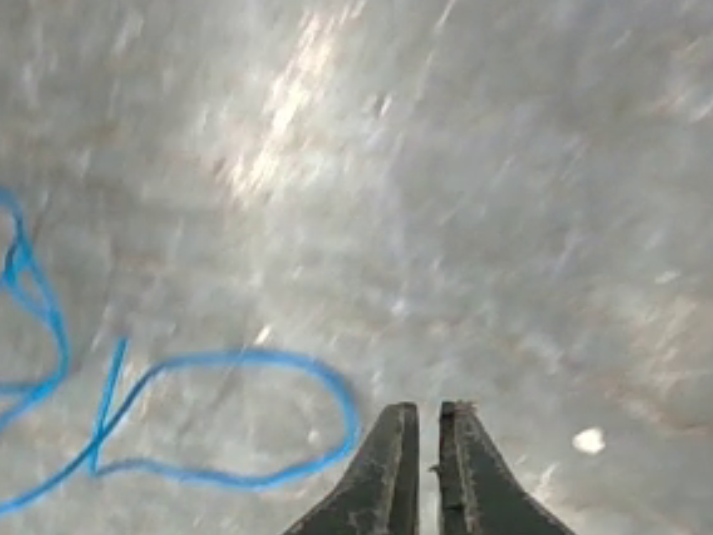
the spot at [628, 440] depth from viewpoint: 269 millimetres
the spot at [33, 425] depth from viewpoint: 308 millimetres
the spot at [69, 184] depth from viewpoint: 297 millimetres
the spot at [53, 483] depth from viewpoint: 309 millimetres
